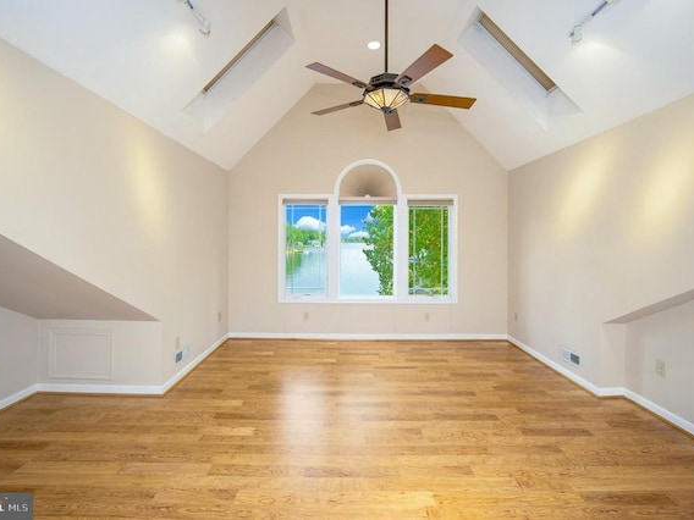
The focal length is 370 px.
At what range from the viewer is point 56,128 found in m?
2.26

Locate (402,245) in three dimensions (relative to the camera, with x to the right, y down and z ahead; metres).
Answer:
(0.81, -0.21, 5.49)

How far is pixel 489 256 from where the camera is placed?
5423mm

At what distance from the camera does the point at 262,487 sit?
2.13 meters

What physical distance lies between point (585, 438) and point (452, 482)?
1211 mm

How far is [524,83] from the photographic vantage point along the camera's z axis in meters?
3.78

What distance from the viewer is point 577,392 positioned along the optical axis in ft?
11.7

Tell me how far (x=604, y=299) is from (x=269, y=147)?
4406mm

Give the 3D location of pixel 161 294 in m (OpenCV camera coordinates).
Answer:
(-1.75, 0.33, 3.48)

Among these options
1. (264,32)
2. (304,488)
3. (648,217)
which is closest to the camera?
(304,488)

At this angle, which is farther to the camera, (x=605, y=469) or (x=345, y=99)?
(x=345, y=99)

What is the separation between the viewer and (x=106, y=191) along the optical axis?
275 centimetres

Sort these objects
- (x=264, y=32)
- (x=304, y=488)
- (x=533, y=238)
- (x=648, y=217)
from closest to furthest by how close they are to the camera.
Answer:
(x=304, y=488), (x=648, y=217), (x=264, y=32), (x=533, y=238)

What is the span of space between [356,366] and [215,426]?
1792 millimetres

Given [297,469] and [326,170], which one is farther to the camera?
[326,170]

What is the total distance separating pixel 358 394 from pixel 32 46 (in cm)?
337

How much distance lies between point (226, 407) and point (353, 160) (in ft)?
11.9

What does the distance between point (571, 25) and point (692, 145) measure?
1.18m

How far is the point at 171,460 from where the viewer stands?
237 cm

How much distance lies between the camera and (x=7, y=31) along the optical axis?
187 centimetres

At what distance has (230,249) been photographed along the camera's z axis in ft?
17.6

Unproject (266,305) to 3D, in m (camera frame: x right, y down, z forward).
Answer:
(-1.17, 0.67, 5.40)

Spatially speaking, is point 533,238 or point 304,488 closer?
point 304,488
